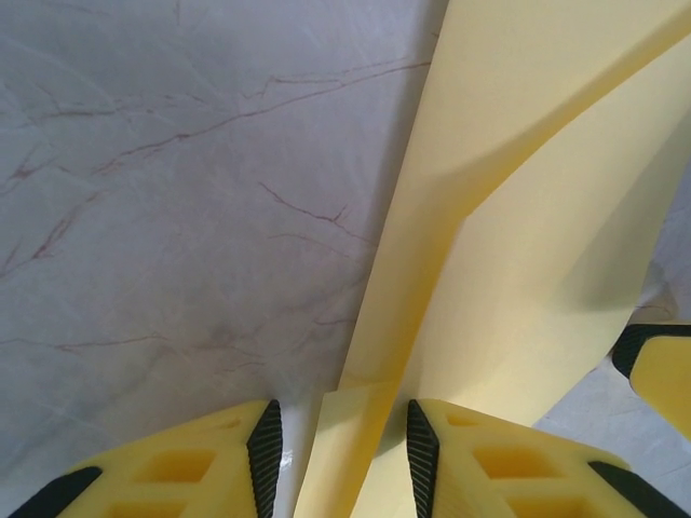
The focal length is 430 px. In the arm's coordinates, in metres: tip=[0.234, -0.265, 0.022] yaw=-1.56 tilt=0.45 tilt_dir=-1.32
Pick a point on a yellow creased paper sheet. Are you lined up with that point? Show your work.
Yellow creased paper sheet: pixel (551, 145)
Where the gripper would land: (331, 405)
Gap right in the picture: about 0.056 m
Gap up in the picture: about 0.055 m
Picture right, in the arm's axes = (cos(yaw), sin(yaw)) = (cos(-1.56), sin(-1.56)) = (0.011, -1.000)
Picture up, in the arm's axes = (-sin(yaw), cos(yaw)) = (1.000, 0.011)
Move = gap right * picture right + gap up * picture up = 0.056 * (0.011, -1.000) + 0.055 * (1.000, 0.011) = (0.056, -0.055) m
Goal = tip + move = (0.234, -0.265) + (0.056, -0.055) = (0.290, -0.320) m
Distance to move = sqrt(0.056^2 + (-0.055)^2) = 0.078 m
Lined up (within 0.02 m)? 0.078 >= 0.02, so no
